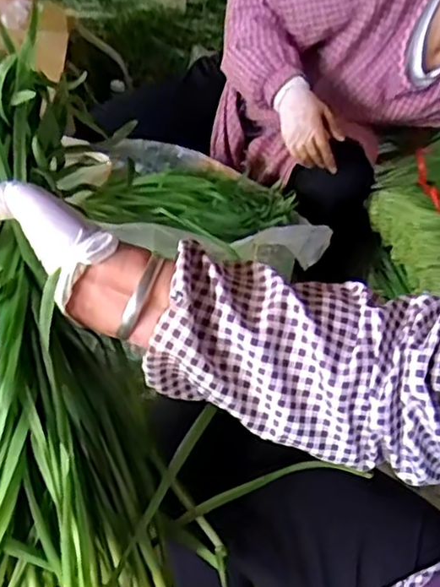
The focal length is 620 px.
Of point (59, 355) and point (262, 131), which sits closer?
point (59, 355)

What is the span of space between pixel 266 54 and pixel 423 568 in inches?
24.65

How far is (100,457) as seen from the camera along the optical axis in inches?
16.04

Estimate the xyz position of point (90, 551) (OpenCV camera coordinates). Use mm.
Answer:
(-84, 167, 381)

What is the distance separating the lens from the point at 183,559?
1.850ft

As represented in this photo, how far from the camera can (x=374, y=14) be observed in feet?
2.49

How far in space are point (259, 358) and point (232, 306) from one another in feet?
0.12

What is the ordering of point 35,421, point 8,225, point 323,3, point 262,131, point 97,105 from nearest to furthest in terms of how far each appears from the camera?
point 35,421 → point 8,225 → point 323,3 → point 262,131 → point 97,105

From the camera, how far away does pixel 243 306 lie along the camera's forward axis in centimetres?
39.7

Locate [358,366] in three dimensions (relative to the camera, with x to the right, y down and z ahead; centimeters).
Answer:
(8.7, 4.7, 38.1)

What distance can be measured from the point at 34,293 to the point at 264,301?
0.14 meters

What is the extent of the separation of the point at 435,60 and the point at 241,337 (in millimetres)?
589

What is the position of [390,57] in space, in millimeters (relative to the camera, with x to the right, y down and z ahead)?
(213, -285, 822)

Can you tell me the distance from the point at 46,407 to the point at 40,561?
9.6 cm

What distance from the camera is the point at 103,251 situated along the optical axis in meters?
0.40

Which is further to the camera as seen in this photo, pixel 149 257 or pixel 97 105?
pixel 97 105

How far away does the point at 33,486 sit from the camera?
1.222 ft

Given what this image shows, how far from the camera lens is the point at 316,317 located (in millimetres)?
393

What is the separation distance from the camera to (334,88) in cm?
88.5

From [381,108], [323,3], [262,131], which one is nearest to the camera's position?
[323,3]

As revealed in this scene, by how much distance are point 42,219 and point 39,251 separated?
20 millimetres

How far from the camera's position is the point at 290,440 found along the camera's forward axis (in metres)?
0.40

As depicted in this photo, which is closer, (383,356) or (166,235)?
(383,356)
